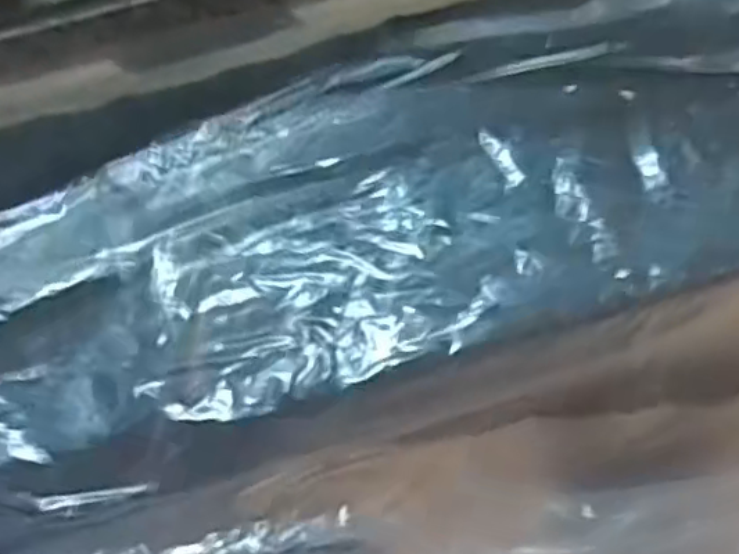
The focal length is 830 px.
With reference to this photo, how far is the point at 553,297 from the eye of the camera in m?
0.361

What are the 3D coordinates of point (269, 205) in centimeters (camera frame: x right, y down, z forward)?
(-4.5, -3.1, 37.8)

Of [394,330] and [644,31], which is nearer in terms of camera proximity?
[394,330]

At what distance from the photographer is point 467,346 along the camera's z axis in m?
0.356

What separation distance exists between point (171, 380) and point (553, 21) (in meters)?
0.257

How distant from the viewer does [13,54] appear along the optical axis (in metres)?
0.429

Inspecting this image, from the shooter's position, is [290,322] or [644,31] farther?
[644,31]

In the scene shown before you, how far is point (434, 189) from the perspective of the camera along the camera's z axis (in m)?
0.379

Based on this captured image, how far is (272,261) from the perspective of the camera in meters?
0.368

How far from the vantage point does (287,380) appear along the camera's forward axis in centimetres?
35.1

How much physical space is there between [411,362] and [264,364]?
0.063 metres

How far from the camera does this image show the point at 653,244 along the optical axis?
14.68 inches

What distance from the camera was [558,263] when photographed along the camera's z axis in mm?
365

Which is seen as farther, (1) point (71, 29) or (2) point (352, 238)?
(1) point (71, 29)

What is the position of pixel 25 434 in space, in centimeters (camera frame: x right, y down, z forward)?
(-14.2, 6.5, 33.8)

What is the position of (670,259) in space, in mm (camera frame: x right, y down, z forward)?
(132, -7, 369)

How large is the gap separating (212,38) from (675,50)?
9.46 inches

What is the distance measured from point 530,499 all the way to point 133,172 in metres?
0.252

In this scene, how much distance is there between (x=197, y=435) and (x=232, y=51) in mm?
221

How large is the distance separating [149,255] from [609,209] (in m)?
0.207

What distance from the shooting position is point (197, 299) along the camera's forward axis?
36.0 centimetres
